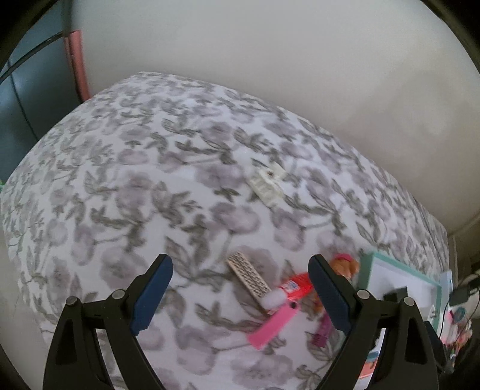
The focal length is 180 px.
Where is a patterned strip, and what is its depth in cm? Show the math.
Pixel: (249, 279)
Opposite edges: (241, 282), (256, 270)
Apparent size = √((256 − 241)² + (282 − 270)²) = 19 px
Physical size ≈ 2.1 cm
Distance from the camera = focal length × physical size ÷ apparent size = 180 × 2.1 ÷ 19 = 19.9 cm
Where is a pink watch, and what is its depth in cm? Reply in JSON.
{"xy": [273, 327], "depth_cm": 14.1}
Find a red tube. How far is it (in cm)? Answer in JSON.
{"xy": [295, 289], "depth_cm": 17.7}
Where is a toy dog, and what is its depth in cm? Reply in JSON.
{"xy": [345, 267], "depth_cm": 18.9}
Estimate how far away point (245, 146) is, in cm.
31.6
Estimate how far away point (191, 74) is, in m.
0.469
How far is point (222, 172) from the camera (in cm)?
27.2
